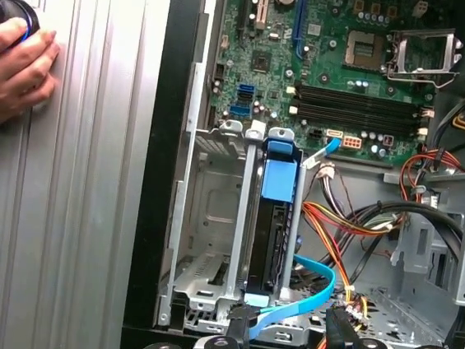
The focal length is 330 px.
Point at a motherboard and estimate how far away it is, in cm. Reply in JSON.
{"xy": [300, 66], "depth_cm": 36.1}
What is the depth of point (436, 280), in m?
0.37
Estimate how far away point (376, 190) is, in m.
0.38
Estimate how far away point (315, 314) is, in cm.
24.5
